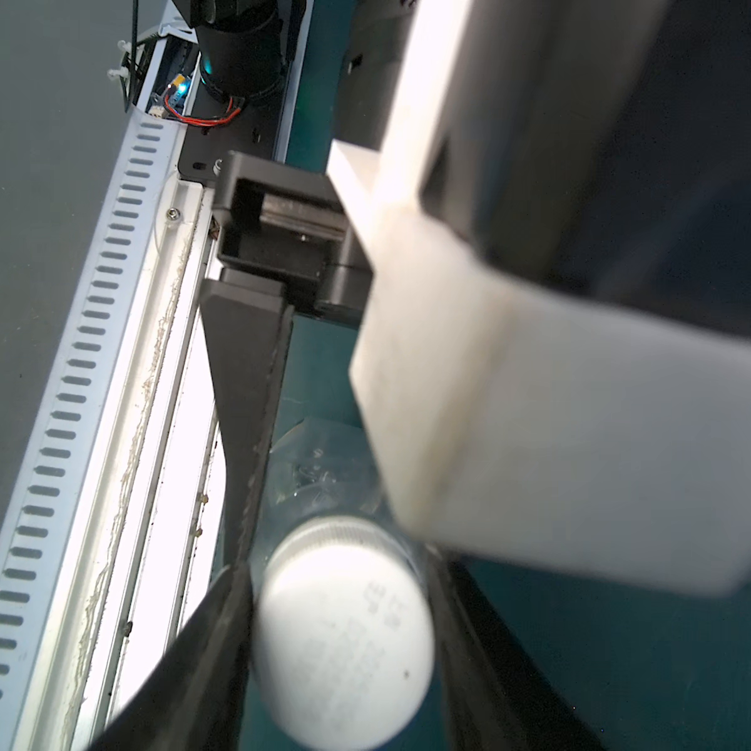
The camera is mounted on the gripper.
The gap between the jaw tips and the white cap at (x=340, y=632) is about 9 millimetres.
